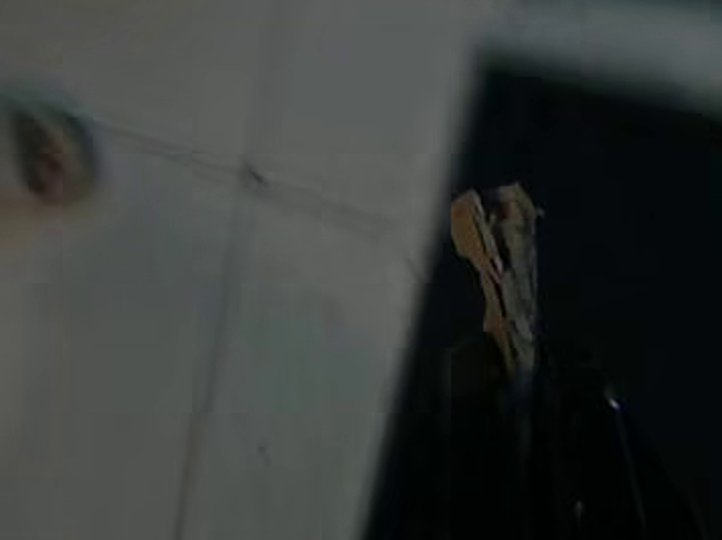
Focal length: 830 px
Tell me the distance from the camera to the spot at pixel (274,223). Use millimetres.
799
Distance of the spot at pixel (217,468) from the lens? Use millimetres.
883
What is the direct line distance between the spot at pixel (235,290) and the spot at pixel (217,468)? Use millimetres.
194
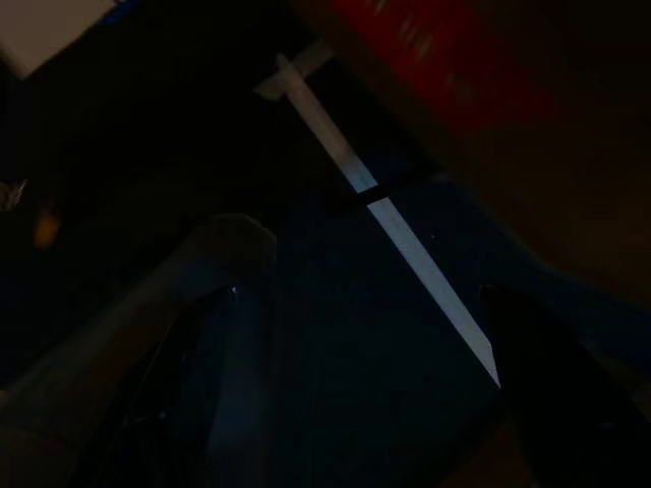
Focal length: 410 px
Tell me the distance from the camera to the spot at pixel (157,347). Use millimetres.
83
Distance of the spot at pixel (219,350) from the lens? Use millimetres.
100
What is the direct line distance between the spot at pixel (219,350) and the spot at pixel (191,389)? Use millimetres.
22
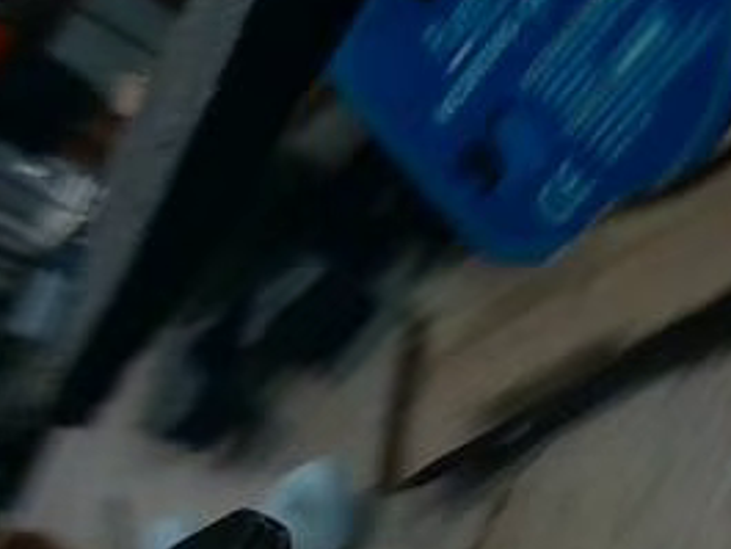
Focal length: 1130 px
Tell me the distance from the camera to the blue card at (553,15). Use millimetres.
207
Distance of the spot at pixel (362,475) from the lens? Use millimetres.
256
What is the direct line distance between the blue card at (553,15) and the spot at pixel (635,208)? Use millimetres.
41
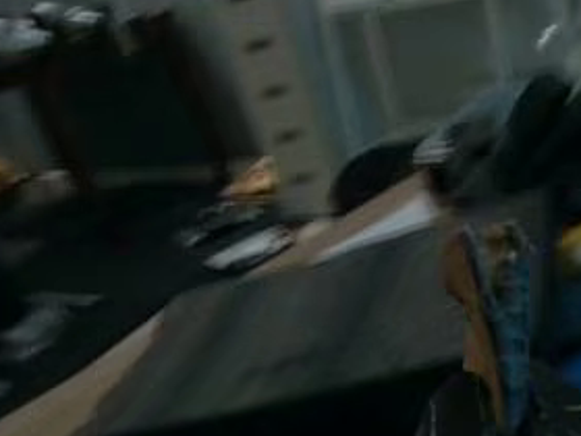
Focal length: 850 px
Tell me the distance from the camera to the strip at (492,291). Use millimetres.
101
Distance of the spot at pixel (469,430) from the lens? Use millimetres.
85
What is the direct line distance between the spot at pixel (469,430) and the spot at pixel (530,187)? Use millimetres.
385
